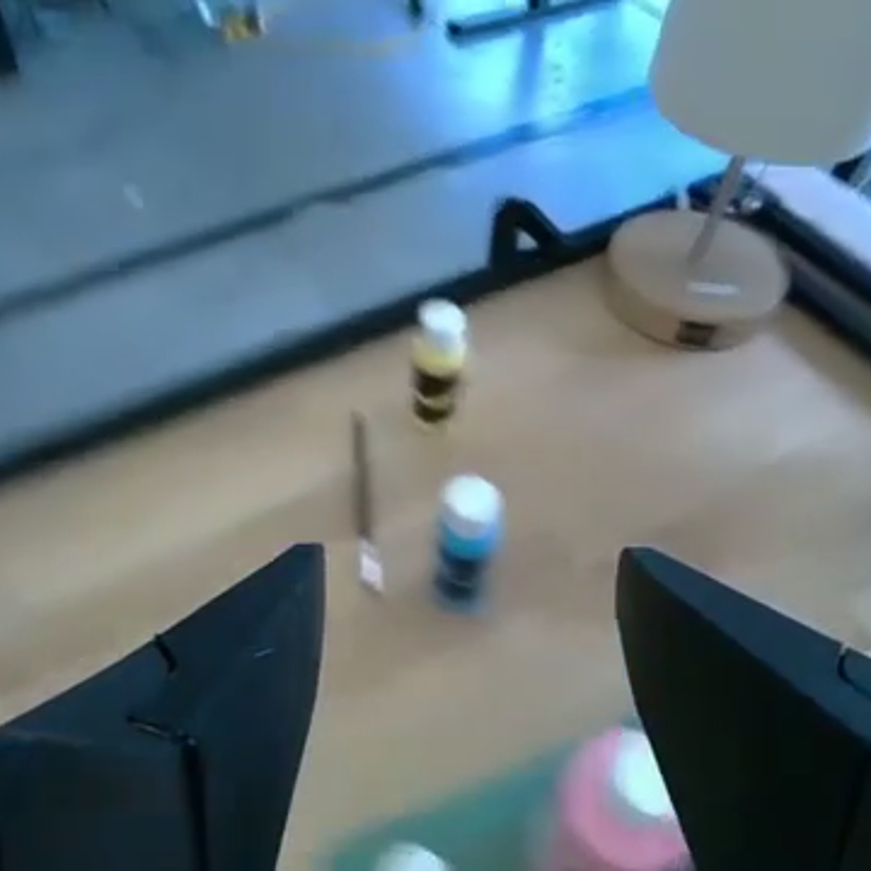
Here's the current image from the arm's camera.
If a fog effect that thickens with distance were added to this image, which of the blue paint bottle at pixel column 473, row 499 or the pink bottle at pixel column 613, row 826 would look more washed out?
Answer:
the blue paint bottle
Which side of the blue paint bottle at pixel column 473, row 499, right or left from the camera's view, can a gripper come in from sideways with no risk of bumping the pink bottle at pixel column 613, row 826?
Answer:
left
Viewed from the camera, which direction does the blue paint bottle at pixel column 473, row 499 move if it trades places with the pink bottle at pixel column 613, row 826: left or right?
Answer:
right
